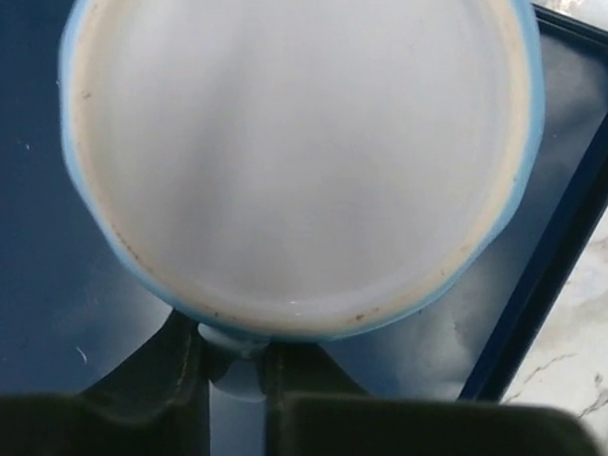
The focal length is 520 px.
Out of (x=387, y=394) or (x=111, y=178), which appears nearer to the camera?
(x=111, y=178)

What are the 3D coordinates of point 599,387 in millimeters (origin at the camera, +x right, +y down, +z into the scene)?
(109, 59, 199)

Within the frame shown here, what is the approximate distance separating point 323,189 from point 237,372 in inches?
1.87

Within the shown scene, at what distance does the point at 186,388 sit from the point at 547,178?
14.2 centimetres

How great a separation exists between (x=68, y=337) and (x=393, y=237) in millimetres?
152

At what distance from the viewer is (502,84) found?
0.082 m

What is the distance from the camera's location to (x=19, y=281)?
0.603ft

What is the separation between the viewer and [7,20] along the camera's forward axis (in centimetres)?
15.9

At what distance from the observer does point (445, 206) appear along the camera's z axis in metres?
0.086

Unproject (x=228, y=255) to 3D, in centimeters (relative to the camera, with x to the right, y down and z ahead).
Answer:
(-1.3, 0.5, 8.7)

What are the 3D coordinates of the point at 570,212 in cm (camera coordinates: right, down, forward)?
(8.8, -0.5, 17.8)

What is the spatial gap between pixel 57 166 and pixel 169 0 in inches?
4.51

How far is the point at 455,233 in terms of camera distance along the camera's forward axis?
0.086 meters

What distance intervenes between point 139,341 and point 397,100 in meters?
0.147

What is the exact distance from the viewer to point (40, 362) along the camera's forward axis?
0.633 feet

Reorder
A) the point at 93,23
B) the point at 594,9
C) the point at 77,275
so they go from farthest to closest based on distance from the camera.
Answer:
the point at 77,275 > the point at 594,9 > the point at 93,23

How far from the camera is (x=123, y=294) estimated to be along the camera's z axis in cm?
18.6

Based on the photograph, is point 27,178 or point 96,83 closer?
point 96,83

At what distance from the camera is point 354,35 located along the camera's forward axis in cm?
8.1

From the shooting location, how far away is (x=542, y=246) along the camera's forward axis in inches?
7.13

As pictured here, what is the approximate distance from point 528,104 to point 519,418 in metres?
0.062

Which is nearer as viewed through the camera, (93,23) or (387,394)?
(93,23)

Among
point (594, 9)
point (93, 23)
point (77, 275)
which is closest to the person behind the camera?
point (93, 23)
